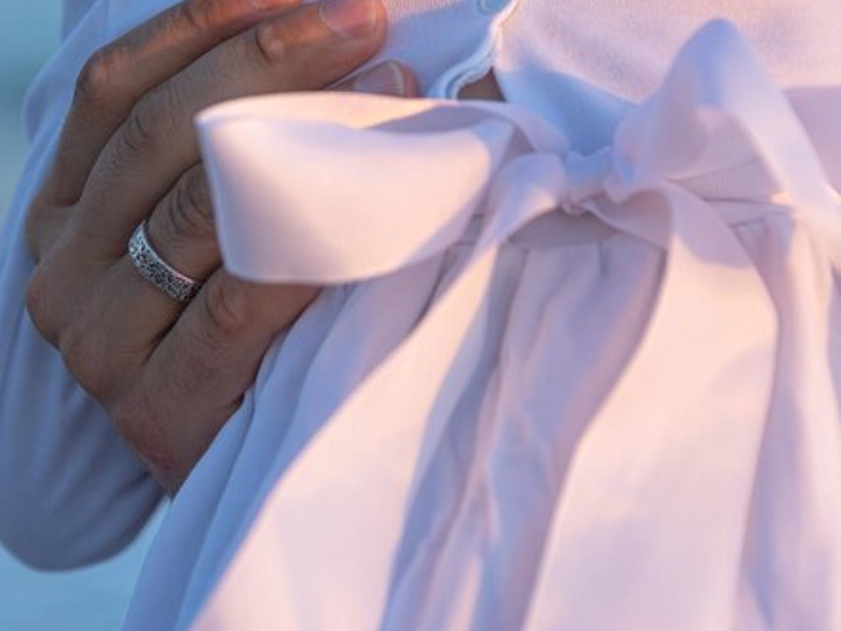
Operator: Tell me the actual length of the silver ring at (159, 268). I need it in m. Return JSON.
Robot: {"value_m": 0.022}
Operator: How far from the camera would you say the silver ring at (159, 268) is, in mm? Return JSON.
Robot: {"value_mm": 745}
